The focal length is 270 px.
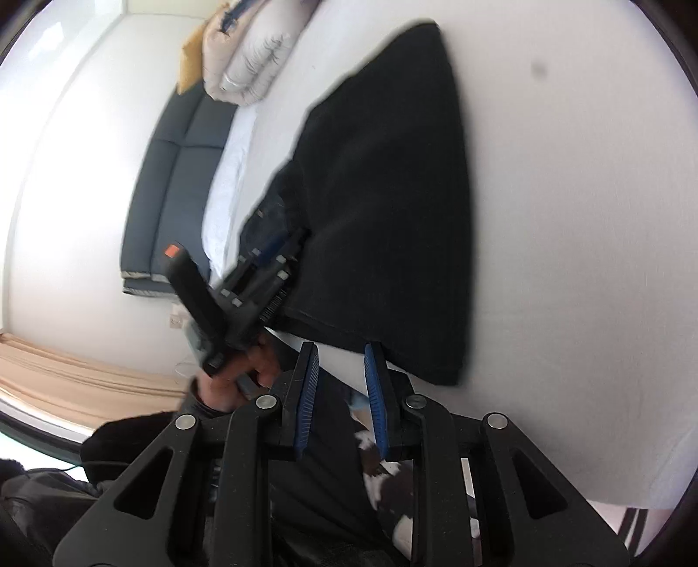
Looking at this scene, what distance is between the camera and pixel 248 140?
1.186 m

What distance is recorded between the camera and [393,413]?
74 mm

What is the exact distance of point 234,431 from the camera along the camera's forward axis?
62 millimetres

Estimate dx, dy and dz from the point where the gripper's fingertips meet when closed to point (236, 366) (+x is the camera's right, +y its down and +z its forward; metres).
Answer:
(-0.093, 0.039, 0.095)

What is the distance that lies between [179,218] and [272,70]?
43.46 inches

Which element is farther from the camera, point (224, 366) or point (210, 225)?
point (210, 225)

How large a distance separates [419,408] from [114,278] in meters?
2.130

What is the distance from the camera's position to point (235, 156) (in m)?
1.258

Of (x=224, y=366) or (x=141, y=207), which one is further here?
(x=141, y=207)

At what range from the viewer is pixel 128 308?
1512 millimetres

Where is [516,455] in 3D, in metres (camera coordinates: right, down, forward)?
(0.049, 0.047, 0.050)

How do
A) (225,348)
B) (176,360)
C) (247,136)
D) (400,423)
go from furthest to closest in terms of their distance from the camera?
(176,360), (247,136), (225,348), (400,423)

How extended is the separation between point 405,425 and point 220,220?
1.391 m

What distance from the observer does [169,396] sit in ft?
4.362

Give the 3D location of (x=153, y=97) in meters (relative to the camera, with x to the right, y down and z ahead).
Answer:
(-1.483, -1.510, 1.373)

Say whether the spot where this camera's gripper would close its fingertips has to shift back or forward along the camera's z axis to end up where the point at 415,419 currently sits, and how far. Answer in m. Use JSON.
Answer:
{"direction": "back", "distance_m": 0.060}

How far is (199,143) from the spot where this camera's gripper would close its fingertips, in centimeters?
195.7

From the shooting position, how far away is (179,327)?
1.702m

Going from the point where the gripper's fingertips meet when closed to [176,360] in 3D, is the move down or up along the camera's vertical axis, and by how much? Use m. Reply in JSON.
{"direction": "down", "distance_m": 0.547}

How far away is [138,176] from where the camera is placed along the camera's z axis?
1.373 meters

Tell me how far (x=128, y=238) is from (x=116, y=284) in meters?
0.358

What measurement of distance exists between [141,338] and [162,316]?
25.7 centimetres

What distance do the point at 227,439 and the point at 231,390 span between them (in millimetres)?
194

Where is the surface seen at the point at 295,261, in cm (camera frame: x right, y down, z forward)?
(-3.6, -2.0, 23.5)

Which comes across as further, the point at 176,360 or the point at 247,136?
the point at 176,360

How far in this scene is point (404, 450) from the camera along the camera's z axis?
0.063 meters

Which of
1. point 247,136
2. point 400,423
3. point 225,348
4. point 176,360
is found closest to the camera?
point 400,423
